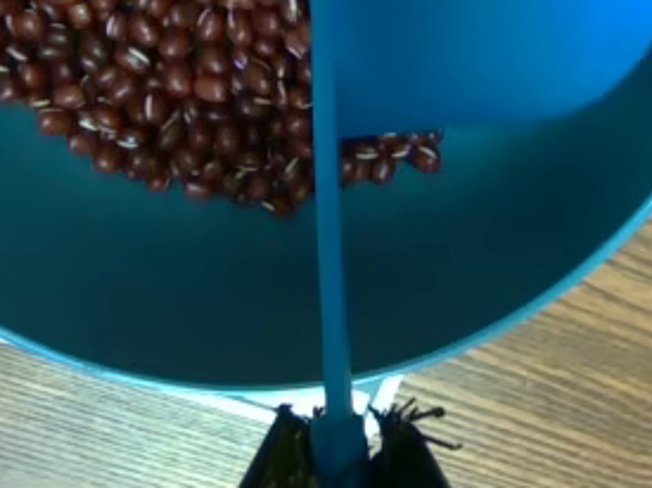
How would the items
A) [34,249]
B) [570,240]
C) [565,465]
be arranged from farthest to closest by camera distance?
[565,465] → [34,249] → [570,240]

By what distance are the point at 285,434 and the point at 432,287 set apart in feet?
0.23

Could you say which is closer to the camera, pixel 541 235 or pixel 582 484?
pixel 541 235

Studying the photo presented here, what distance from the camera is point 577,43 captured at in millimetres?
143

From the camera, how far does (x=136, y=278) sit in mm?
158

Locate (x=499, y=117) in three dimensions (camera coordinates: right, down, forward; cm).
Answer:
(3.6, -2.7, 15.8)

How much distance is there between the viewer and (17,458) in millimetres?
274

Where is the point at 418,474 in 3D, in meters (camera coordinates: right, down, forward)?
(0.009, 0.022, 0.076)

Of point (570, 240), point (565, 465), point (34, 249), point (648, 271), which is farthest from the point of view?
point (565, 465)

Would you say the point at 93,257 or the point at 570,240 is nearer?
the point at 570,240

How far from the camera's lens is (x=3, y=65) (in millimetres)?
164

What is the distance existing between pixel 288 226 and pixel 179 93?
38mm

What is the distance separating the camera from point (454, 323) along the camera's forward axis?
0.443ft

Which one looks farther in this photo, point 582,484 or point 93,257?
point 582,484

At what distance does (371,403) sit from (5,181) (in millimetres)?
129

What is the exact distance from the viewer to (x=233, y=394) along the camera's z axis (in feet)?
0.45

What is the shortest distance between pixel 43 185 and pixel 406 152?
0.08 m

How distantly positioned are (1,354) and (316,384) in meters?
0.16

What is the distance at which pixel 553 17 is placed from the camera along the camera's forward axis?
5.68 inches

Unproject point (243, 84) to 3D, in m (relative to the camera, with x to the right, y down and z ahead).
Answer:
(-0.018, -0.035, 0.166)

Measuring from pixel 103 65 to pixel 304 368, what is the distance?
0.08 m

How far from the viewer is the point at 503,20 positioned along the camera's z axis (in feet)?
0.49

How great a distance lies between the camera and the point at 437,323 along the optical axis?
13.7cm
